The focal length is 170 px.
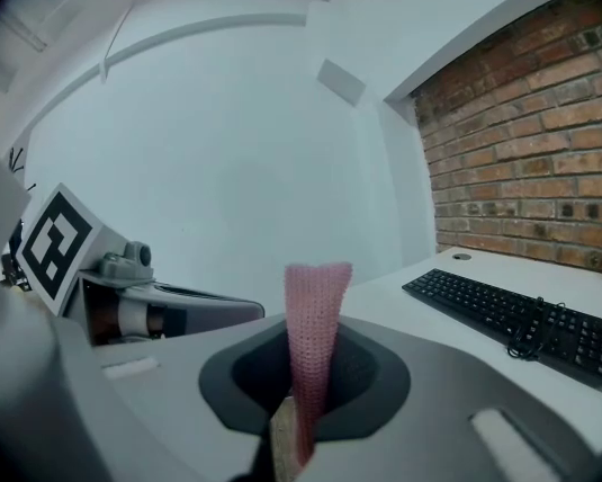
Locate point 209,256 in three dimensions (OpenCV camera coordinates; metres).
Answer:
(-0.370, 0.064, 0.653)

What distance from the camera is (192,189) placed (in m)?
0.612

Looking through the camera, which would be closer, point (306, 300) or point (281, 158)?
point (306, 300)

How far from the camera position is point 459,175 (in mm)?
452

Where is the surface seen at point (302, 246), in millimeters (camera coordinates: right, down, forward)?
(4, 21, 707)

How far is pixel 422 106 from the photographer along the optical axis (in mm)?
496

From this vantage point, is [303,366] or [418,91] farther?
[418,91]

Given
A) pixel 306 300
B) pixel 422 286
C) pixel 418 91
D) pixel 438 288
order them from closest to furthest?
pixel 306 300
pixel 438 288
pixel 422 286
pixel 418 91

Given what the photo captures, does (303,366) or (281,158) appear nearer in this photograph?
(303,366)

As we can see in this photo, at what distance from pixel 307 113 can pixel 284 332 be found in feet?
2.730

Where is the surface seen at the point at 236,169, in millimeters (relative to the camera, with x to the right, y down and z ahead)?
(-260, -283, 630)

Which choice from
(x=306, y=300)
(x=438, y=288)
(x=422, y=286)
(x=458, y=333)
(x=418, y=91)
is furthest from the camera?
(x=418, y=91)

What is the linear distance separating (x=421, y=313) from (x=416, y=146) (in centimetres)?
68.5

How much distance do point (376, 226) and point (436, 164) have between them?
37.9cm

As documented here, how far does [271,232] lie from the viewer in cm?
68.1

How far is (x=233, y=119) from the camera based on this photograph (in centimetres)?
60.0

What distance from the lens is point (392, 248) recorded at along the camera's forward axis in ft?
2.226

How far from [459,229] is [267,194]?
0.778 metres

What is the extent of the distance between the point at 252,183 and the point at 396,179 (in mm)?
579

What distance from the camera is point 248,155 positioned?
2.070 ft

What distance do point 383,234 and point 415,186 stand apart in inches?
10.12

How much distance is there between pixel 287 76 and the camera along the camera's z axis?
60.2 cm

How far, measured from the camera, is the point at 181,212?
615 millimetres
